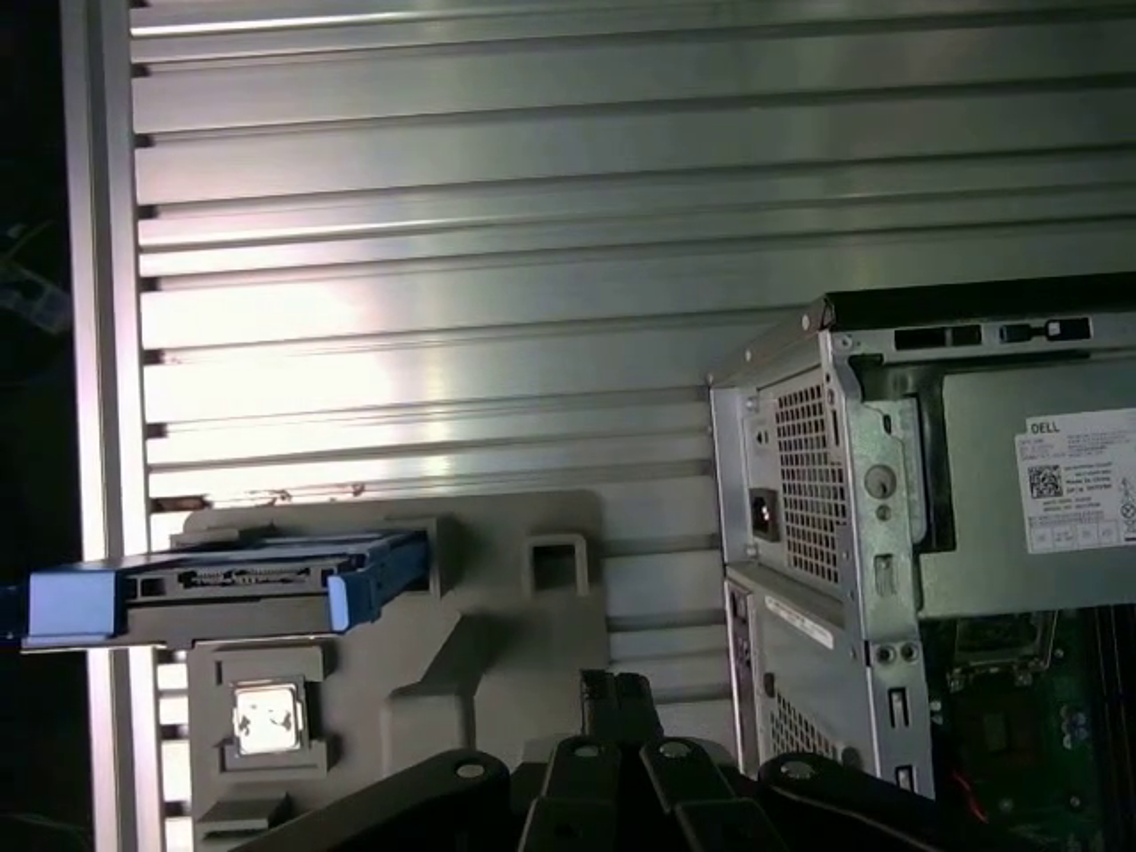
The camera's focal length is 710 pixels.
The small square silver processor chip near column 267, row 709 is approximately 3.4 cm in width.
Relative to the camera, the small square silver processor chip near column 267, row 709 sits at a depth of 34.7 cm.
